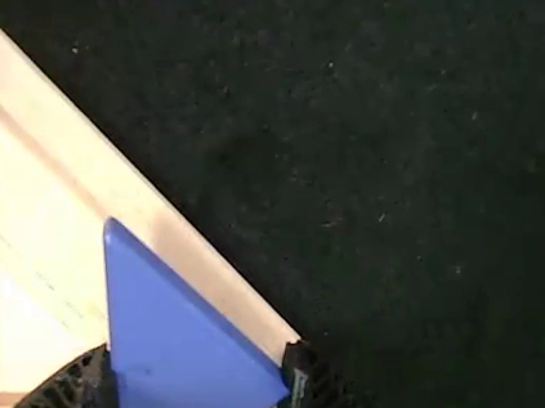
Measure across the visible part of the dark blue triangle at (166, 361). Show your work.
Real span ~ 3.3 cm
Edges: (112, 366), (264, 354)
Span in the image = sqrt((264 - 112)**2 + (366 - 354)**2) = 152 px
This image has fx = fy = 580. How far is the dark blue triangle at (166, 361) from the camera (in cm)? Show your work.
Distance from the camera = focal length * real span / span in the image = 580 * 3.3 / 152 = 12.6 cm
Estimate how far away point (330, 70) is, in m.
0.13
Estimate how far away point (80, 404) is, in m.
0.11
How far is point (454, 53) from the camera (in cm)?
13.0
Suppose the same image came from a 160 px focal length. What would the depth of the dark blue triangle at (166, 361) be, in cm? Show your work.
Distance from the camera = focal length * real span / span in the image = 160 * 3.3 / 152 = 3.5 cm
